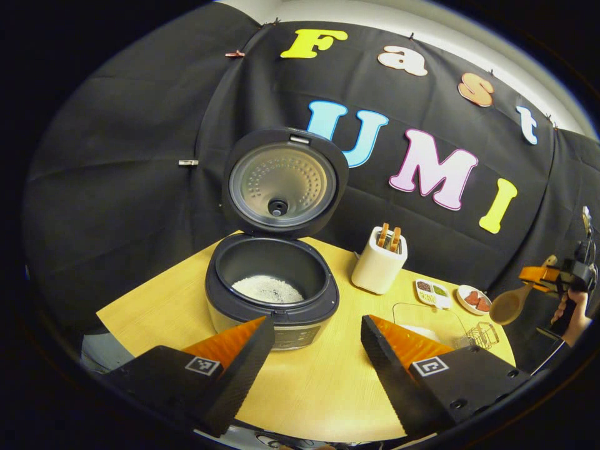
Input: Estimate the camera's range to point (277, 249). (Unit: inches) A rough figure will do. Number only.
Output: 17
Input: From the camera, how far is point (320, 318) (inches)? A rough figure will do. Number only.
Output: 10
Input: Would you say point (150, 257) is behind point (234, 312), depth-wise, from the camera's view? (yes/no)
Output: Yes.
Input: Do you think point (412, 284) or point (217, 140) is closer to the camera?
Output: point (412, 284)
Input: For this image, determine the depth of point (188, 127). (Unit: inches) A rough figure will do. Number only.
Output: 28
Input: If you measured straight from point (217, 140) to point (320, 318) with a ruler, what would you get (inches)? A rough figure will do. Number only.
Output: 37
Input: Find the distance between point (234, 312) and point (188, 127). (Unit: inches) A rough figure will do. Number only.
Output: 36
Input: Next, the distance between point (412, 284) and point (277, 249). (Unit: inches) A rough figure will do. Number only.
Output: 21
